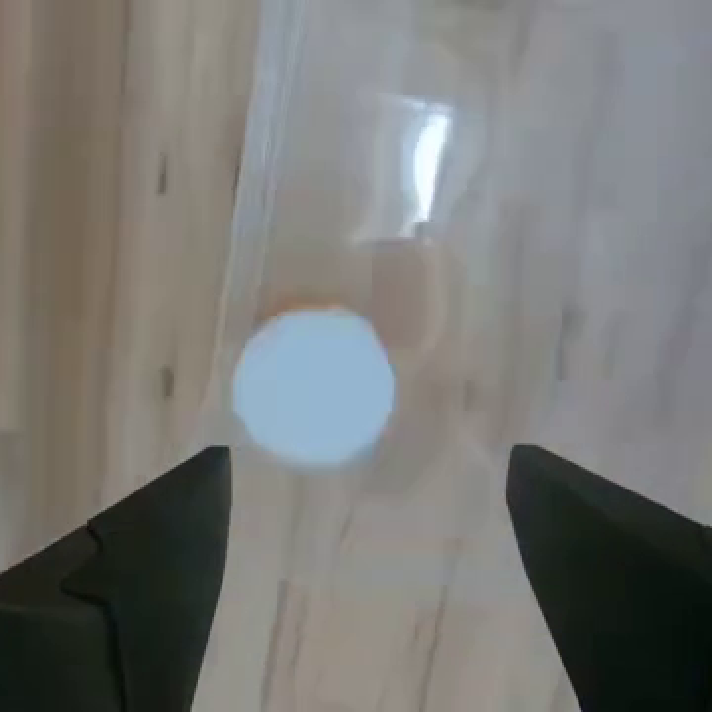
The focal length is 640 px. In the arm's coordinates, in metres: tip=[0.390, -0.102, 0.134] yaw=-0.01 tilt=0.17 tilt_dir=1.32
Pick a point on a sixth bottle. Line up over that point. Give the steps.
Sixth bottle: at (315, 386)
Spot straight below the gripper: (338, 376)
Error right in the picture ≈ -0.006 m
Error up in the picture ≈ -0.003 m
Picture right, in the arm's axes = (cos(yaw), sin(yaw)) = (cos(-0.01), sin(-0.01)) = (1.000, -0.010)
Picture up, in the arm's axes = (-sin(yaw), cos(yaw)) = (0.010, 1.000)
Move = error right · picture right + error up · picture up = -0.006 · (1.000, -0.010) + (-0.003) · (0.010, 1.000) = (-0.006, -0.003) m
Goal = tip + move = (0.390, -0.102) + (-0.006, -0.003) = (0.384, -0.105) m
Length of the move = √((-0.006)² + (-0.003)²) = 0.007 m
Already lined up (within 0.02 m)? 0.007 < 0.02, so yes
